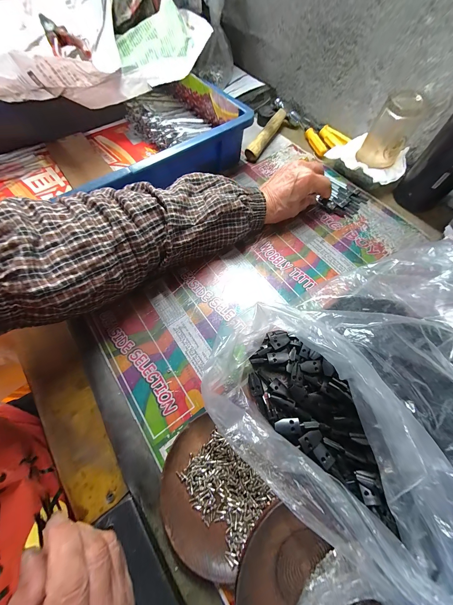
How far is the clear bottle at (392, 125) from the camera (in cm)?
32.5
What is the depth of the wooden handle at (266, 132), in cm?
40.5
